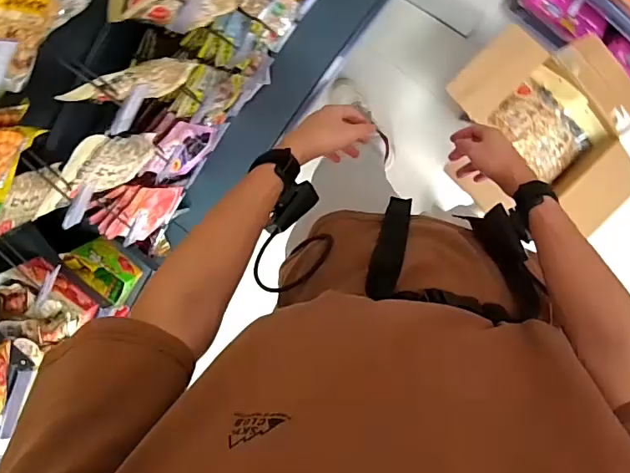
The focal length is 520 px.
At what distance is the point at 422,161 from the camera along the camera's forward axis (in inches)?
57.91

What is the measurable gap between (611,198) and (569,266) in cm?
72.3

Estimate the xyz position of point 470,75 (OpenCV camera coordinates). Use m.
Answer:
(0.325, -0.344, 1.027)

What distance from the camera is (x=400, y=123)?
1.440 metres

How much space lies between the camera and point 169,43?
3.246ft

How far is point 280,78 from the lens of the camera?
133.9cm

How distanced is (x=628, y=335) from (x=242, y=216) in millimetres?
364

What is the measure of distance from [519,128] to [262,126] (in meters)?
0.636

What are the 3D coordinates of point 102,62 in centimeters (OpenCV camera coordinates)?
(-45.4, -36.9, 98.9)

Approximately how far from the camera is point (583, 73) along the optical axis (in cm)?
98.6

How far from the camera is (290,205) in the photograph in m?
0.587

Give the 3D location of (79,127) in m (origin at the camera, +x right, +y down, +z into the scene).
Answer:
(-0.539, -0.249, 1.077)

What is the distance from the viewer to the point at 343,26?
1.324m

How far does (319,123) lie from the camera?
61.9 cm

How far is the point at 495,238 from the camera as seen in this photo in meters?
0.579
